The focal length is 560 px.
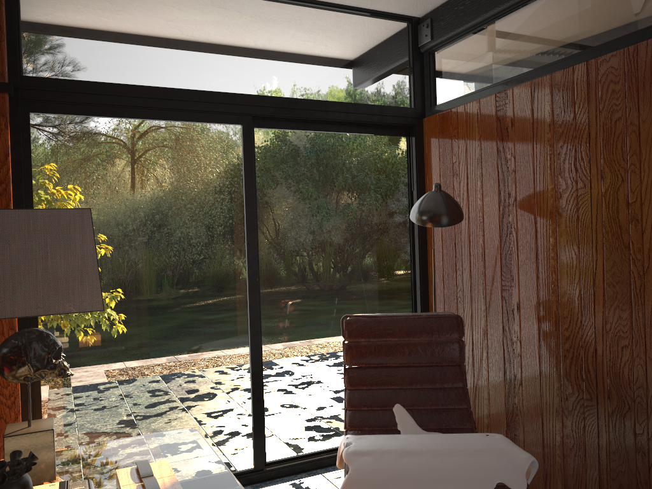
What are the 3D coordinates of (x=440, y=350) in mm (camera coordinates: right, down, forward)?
(542, 503, 2677)

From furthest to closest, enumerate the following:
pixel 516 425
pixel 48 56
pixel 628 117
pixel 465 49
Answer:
pixel 465 49
pixel 516 425
pixel 48 56
pixel 628 117

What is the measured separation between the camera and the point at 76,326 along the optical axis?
2591 millimetres

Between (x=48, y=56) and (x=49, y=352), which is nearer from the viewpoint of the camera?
(x=49, y=352)

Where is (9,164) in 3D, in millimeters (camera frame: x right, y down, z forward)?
(-1348, -341, 2408)

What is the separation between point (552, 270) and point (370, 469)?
130 centimetres

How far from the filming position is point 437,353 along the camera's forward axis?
2.68 meters

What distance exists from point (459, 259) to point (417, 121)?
0.88 metres

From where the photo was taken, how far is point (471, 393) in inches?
122

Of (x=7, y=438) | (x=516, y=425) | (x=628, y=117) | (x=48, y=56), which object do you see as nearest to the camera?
(x=7, y=438)

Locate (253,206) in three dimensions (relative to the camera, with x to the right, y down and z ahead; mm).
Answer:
(-382, -198, 2957)

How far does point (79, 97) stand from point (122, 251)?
0.73 meters

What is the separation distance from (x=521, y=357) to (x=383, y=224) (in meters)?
1.09

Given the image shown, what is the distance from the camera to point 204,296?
9.35 ft

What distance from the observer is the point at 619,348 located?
2.28 metres

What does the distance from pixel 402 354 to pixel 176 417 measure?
1.15m

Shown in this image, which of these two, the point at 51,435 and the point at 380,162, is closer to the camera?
the point at 51,435

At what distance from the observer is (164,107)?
2.75 m

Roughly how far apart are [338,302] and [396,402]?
80cm

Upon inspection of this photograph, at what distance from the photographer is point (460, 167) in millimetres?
3121

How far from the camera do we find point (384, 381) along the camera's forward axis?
2.65m

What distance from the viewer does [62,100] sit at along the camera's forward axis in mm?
2556

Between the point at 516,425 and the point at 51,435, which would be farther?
the point at 516,425
